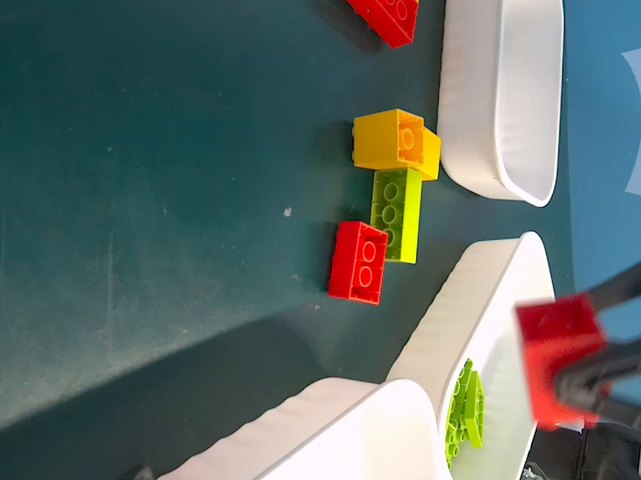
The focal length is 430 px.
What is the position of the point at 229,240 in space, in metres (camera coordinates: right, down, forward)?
(-0.047, 0.001, 0.243)

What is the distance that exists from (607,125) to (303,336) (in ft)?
2.233

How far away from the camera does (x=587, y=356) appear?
168 millimetres

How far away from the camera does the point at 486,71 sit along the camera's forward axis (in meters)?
0.331

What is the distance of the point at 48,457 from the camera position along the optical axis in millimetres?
191

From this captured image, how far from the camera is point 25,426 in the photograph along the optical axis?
0.185 meters

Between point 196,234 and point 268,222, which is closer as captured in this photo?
point 196,234

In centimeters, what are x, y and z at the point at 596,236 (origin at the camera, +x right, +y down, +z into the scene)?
(49.0, -0.4, 71.3)

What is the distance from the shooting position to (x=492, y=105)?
1.063ft

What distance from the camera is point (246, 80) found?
0.805 feet

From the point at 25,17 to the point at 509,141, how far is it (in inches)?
17.04

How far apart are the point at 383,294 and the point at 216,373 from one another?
0.144m

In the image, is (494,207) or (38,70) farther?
(494,207)

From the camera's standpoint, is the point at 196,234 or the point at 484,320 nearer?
the point at 196,234

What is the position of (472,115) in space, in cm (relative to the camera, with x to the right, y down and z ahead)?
(12.6, -9.5, 34.1)

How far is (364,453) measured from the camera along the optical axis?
0.990 feet

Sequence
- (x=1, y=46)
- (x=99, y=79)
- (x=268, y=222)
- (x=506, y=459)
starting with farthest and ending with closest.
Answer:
(x=506, y=459)
(x=268, y=222)
(x=99, y=79)
(x=1, y=46)

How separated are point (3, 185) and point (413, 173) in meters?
0.225

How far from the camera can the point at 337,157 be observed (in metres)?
0.297

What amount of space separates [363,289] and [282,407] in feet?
0.274

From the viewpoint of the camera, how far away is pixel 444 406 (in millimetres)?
287

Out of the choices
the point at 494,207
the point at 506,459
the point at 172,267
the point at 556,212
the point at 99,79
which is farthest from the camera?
the point at 556,212

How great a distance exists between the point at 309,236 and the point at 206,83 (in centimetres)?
10.3
